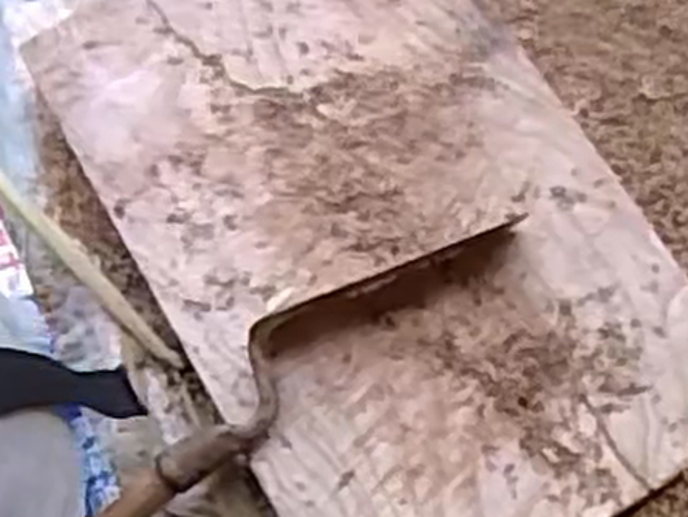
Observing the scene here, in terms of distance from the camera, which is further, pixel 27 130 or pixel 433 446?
pixel 27 130

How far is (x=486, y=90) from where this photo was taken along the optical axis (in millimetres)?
817

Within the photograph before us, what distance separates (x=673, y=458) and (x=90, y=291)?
39.9cm

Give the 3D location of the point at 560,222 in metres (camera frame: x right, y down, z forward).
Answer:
(0.143, -0.024, 0.779)

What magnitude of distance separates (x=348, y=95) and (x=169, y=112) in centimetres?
12.3

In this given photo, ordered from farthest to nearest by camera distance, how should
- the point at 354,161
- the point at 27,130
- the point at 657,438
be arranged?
the point at 27,130 → the point at 354,161 → the point at 657,438

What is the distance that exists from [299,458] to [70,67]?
323 millimetres

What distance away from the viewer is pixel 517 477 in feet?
2.353

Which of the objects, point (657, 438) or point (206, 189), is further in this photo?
point (206, 189)

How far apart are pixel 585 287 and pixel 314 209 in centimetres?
18.5

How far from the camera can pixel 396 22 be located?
84.5 centimetres

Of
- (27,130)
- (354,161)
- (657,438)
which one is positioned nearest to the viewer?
(657,438)

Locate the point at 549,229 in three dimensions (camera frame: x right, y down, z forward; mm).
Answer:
(135, -19, 779)

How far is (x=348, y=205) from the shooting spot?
79.2 centimetres

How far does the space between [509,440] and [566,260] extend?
0.126 meters

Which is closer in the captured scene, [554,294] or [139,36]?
[554,294]

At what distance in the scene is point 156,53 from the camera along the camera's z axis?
0.847 meters

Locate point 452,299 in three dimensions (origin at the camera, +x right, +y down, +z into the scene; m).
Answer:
(0.069, 0.026, 0.760)

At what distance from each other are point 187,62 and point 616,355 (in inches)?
13.99

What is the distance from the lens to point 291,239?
78.7 centimetres

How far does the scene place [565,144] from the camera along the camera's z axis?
79.8 centimetres

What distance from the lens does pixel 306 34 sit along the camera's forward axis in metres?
0.846

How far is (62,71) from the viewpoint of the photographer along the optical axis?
843 mm
